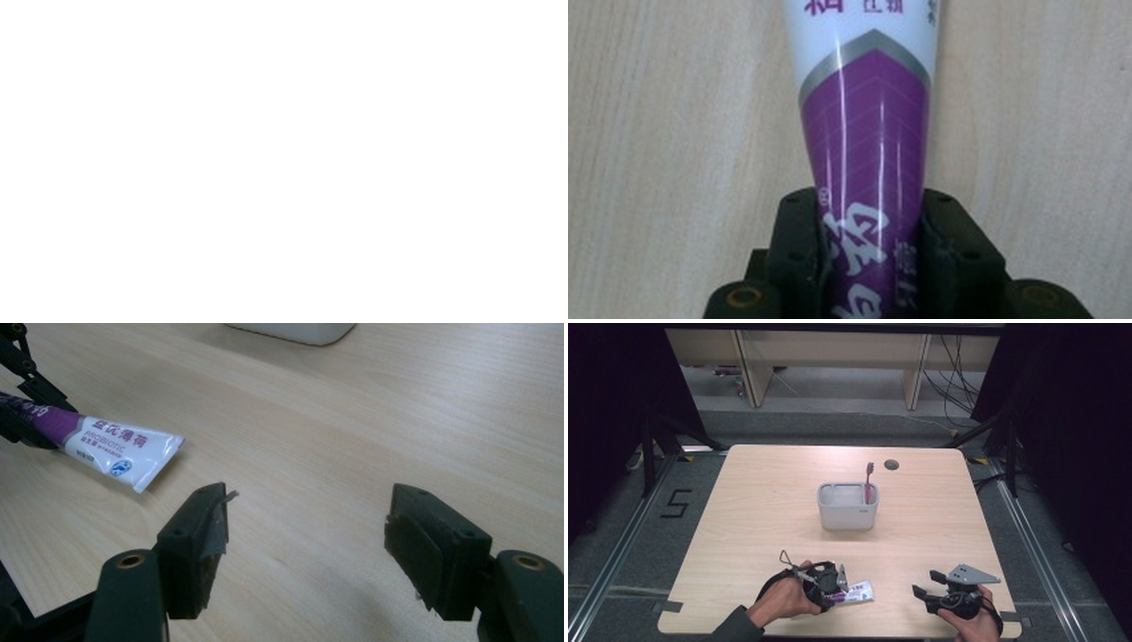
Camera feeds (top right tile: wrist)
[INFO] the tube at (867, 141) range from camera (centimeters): 7.6
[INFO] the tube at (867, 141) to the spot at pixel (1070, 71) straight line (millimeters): 70
